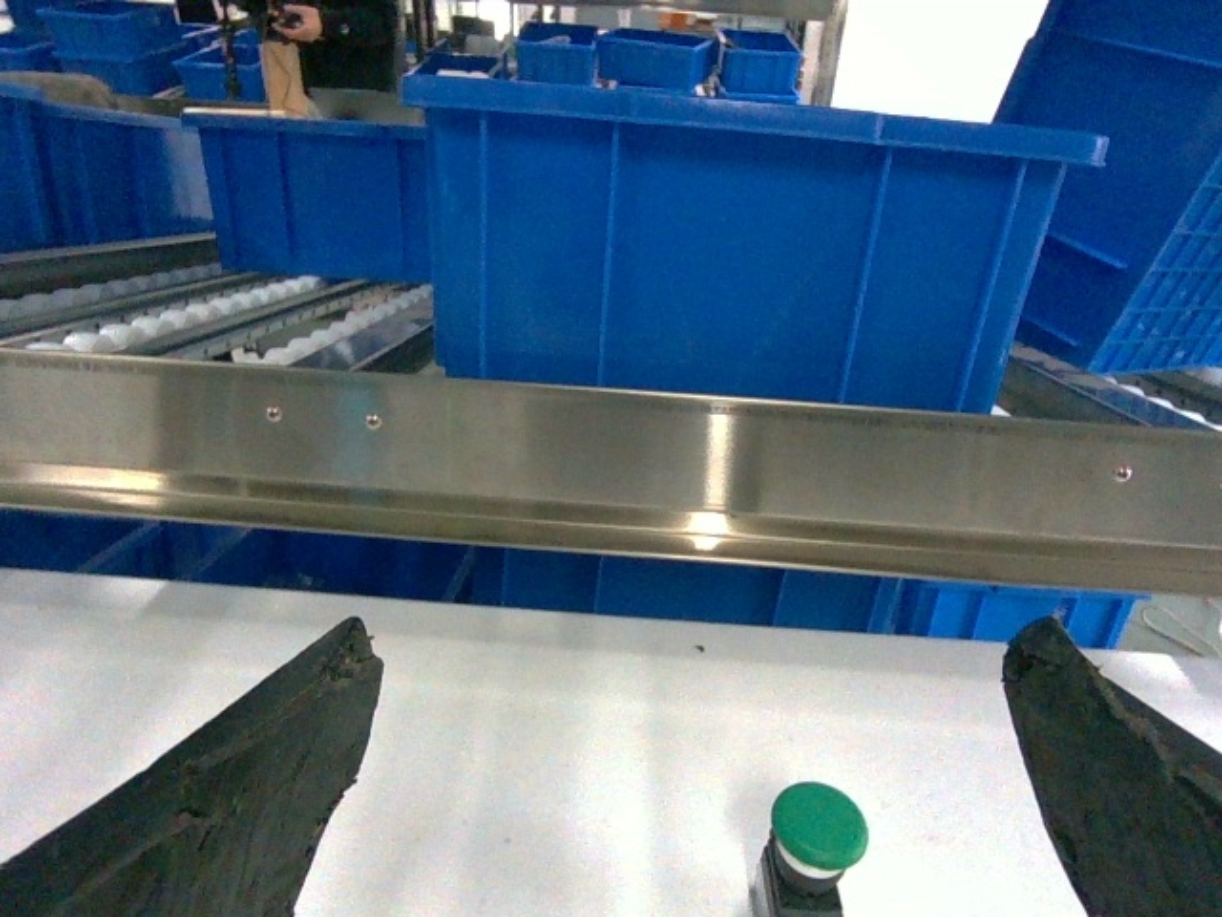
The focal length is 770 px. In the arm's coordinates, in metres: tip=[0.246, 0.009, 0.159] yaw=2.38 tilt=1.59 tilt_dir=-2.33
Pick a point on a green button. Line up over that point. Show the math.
Green button: at (818, 830)
Where the gripper would land: below the picture
Gap right in the picture ≈ 0.071 m
Gap up in the picture ≈ 0.113 m
Picture right, in the arm's axes = (cos(yaw), sin(yaw)) = (cos(2.38), sin(2.38)) = (-0.724, 0.690)
Picture up, in the arm's axes = (-sin(yaw), cos(yaw)) = (-0.690, -0.724)
Move = gap right · picture right + gap up · picture up = 0.071 · (-0.724, 0.690) + 0.113 · (-0.690, -0.724) = (-0.129, -0.033) m
New position = tip + move = (0.246, 0.009) + (-0.129, -0.033) = (0.117, -0.024) m
Length of the move = √((-0.129)² + (-0.033)²) = 0.133 m
Lined up before moving (within 0.02 m)? 0.133 ≥ 0.02, so no
